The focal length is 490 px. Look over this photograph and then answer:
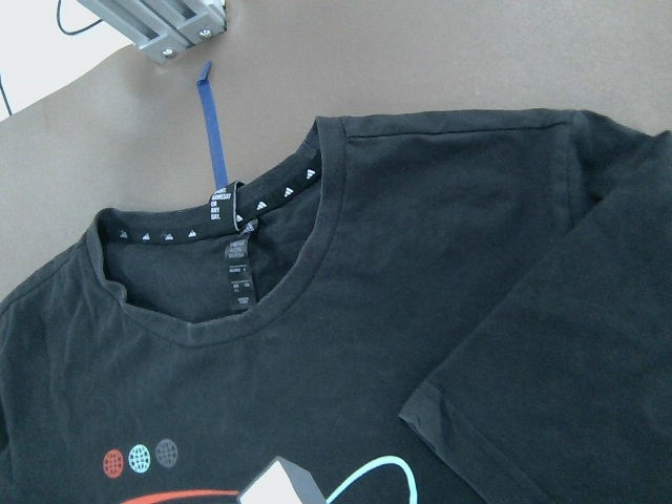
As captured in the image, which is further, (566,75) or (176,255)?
(176,255)

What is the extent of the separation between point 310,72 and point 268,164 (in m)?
0.07

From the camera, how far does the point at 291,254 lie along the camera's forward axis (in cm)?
30.1

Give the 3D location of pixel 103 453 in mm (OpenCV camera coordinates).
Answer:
(-161, 139, 333)

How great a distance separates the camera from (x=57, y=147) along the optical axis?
1.287 ft

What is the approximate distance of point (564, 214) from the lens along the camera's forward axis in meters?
0.25

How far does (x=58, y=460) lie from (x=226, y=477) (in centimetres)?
13.8

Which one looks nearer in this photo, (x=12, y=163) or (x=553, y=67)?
(x=553, y=67)

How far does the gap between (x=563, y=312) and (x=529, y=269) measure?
0.089ft

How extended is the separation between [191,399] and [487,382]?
185 mm

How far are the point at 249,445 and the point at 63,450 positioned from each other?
0.15 metres

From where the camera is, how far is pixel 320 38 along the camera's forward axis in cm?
32.2

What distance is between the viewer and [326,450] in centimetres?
27.8

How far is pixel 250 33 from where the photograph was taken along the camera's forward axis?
342mm

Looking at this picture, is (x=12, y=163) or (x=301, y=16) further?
(x=12, y=163)

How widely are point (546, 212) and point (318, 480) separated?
19.4cm

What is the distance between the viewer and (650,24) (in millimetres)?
252

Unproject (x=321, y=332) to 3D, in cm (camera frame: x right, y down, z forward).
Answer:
(-0.9, 4.9, 28.8)

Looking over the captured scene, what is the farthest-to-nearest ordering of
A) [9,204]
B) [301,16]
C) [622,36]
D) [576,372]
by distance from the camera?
[9,204]
[301,16]
[622,36]
[576,372]

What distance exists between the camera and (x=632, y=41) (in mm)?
254

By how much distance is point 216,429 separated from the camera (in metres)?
0.30

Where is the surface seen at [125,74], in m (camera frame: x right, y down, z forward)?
(-0.163, -0.136, 0.374)

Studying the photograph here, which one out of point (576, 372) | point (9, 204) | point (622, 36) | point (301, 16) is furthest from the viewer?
point (9, 204)
